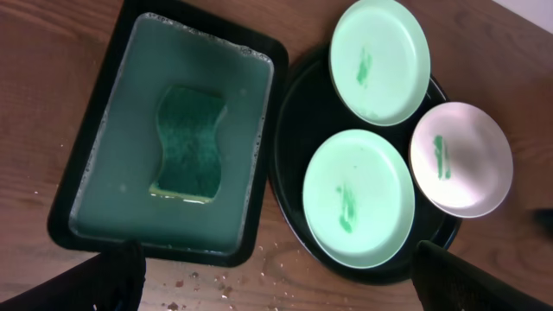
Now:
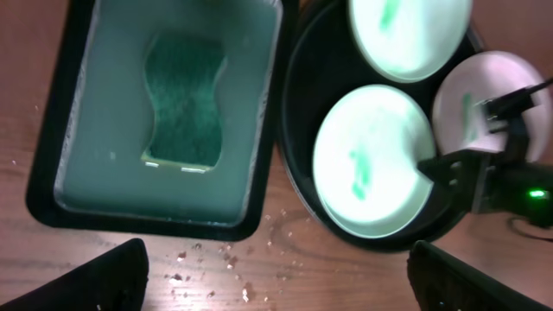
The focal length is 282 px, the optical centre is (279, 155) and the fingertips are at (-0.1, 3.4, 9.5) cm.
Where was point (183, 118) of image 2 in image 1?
[188, 156]
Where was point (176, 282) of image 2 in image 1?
[172, 310]
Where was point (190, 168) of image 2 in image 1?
[191, 200]
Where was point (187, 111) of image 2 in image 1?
[191, 150]
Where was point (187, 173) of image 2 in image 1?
[189, 204]
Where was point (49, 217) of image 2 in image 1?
[65, 240]
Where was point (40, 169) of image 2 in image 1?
[61, 198]
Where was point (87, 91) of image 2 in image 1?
[107, 132]
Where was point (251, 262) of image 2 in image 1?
[245, 292]
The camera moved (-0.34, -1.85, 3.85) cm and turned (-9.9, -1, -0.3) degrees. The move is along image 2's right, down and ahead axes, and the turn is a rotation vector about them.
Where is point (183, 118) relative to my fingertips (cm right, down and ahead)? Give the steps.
In image 1: (188, 156)
Lens distortion: small
With the camera's turn undone = (188, 156) rotated by (9.9, 1, 0.3) degrees = (192, 106)
Disparity in y = 106 - 118 = -12 px
Pixels from centre = 106 - 155 = -49 px
Depth = (focal length × move down - pixels from centre × move ahead) / disparity = (282 × (-1.85) - (-49) × 3.85) / (-12) = (-521.7 - (-188.65)) / (-12) = -333.05 / (-12) = 27.8 cm
Right of the camera = (x - centre x) × depth / focal length = (183 - 279) × 27.8 / 282 = -9.5 cm
Down from the camera = (y - centre y) × depth / focal length = (118 - 155) × 27.8 / 282 = -3.6 cm
From the fingertips = (right, down, depth) - fingertips = (-9.5, -3.6, 27.8) - (-0.1, 3.4, 9.5) = (-9.4, -7.0, 18.3) cm
Would closing now pinch that exact spot? no
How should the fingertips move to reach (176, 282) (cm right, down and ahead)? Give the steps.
In image 1: (172, 310)
Lens distortion: small
With the camera's turn undone = (172, 310) rotated by (9.9, 1, 0.3) degrees = (185, 250)
Disparity in y = 250 - 282 = -32 px
Pixels from centre = 250 - 155 = 95 px
Depth = (focal length × move down - pixels from centre × move ahead) / disparity = (282 × (-1.85) - 95 × 3.85) / (-32) = (-521.7 - 365.75) / (-32) = -887.45 / (-32) = 27.7 cm
Right of the camera = (x - centre x) × depth / focal length = (176 - 279) × 27.7 / 282 = -10.1 cm
Down from the camera = (y - centre y) × depth / focal length = (282 - 155) × 27.7 / 282 = 12.5 cm
From the fingertips = (right, down, depth) - fingertips = (-10.1, 12.5, 27.7) - (-0.1, 3.4, 9.5) = (-10.0, 9.1, 18.2) cm
Would closing now pinch that exact spot? no
